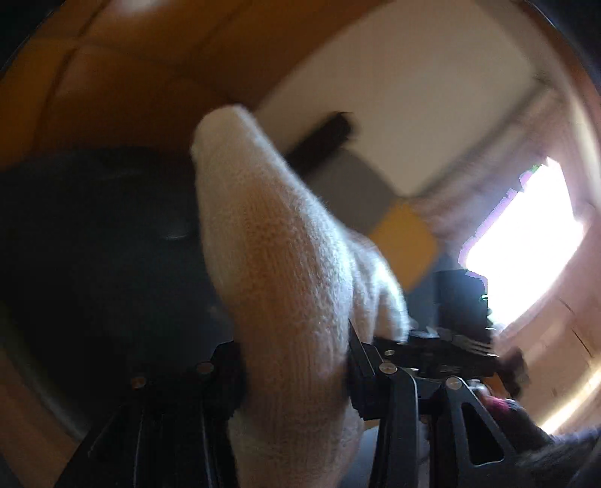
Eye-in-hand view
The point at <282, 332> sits 82 millimeters from the camera.
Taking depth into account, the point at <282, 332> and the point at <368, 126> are 1300 millimeters apart.
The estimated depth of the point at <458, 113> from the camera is 854 millimeters.
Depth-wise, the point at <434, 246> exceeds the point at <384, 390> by 1066 millimeters.
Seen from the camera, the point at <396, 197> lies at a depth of 1135 millimeters.
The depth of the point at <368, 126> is 1062 millimeters.
